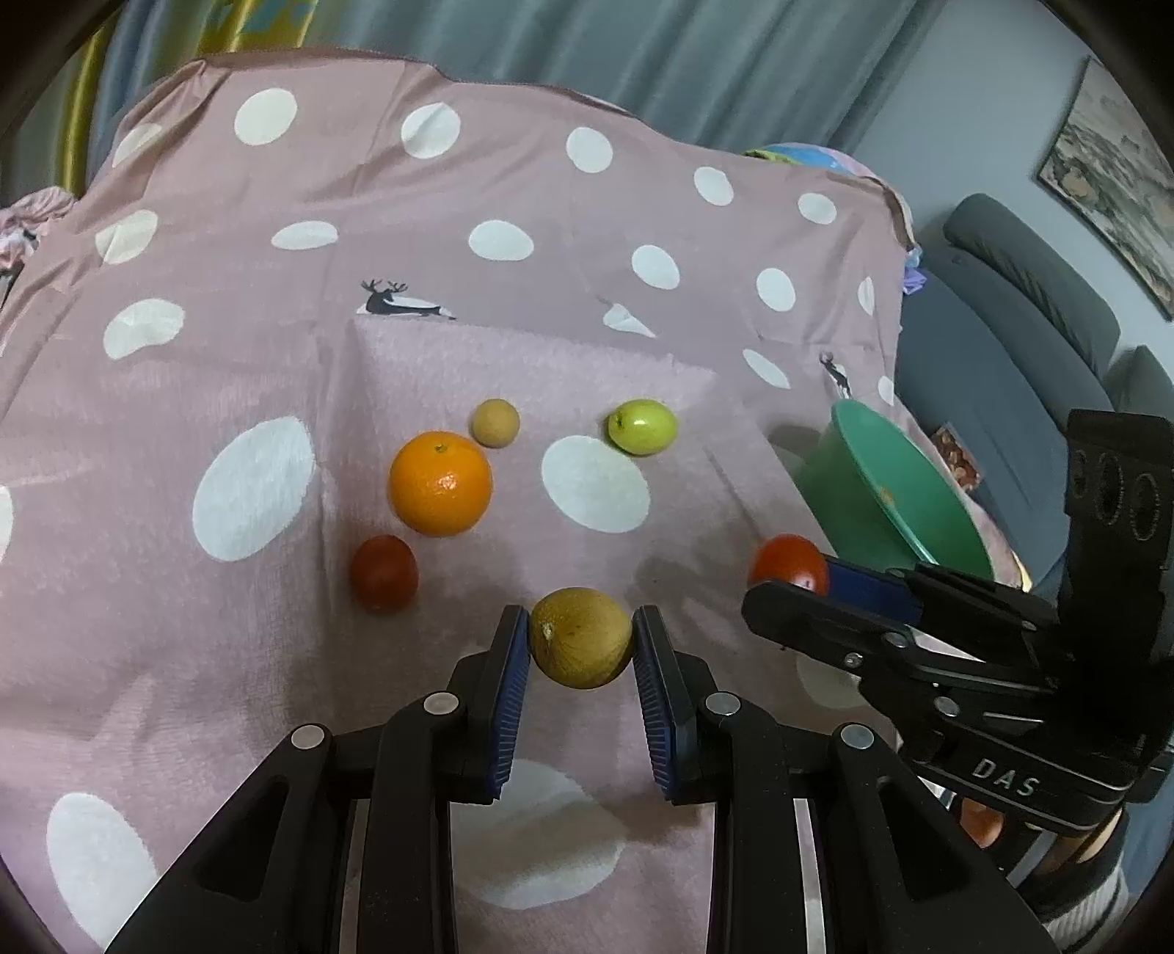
Told to pick the object farther right in the photo, which should the robot choose: the small red tomato seen at column 385, row 577 or the brownish-yellow round fruit seen at column 580, row 634?
the brownish-yellow round fruit
Poking the brownish-yellow round fruit seen at column 580, row 634 so it drifts away from the small red tomato seen at column 385, row 577: left or right side, as the camera sees it?
left
Pushing it toward the image centre, which direction does the pink spotted cloth seen at column 307, row 260 go: right or left?
right
In a NumPy image array indexed as img[row, col] with row 0 at the top, is the row index of the green fruit seen at column 642, row 425 smaller than that of the brownish-yellow round fruit seen at column 580, row 634?
yes
If you slide a card upward over the picture from the bottom, which of the small red tomato seen at column 385, row 577 or the green fruit seen at column 642, row 425 disappears later?
the green fruit
